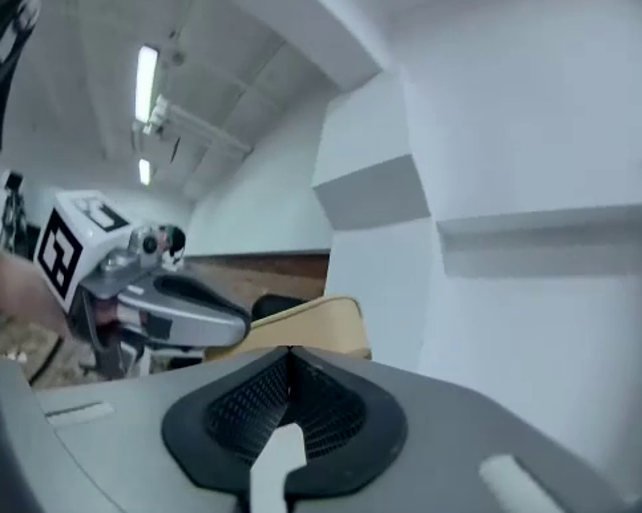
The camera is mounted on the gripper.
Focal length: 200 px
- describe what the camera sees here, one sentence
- A tilted wide-angle view of a room with white walls and ceiling lights, showing a grey gripper with a black mesh-like pad up close and, to the left, another grey gripper device with a white marker cube near a tan object.
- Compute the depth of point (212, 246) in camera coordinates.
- approximately 2362 mm
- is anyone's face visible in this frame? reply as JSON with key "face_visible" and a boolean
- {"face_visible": false}
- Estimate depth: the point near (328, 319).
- approximately 151 mm
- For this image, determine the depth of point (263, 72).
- approximately 1495 mm
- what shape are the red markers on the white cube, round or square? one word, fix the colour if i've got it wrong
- Black
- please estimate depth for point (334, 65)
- approximately 706 mm
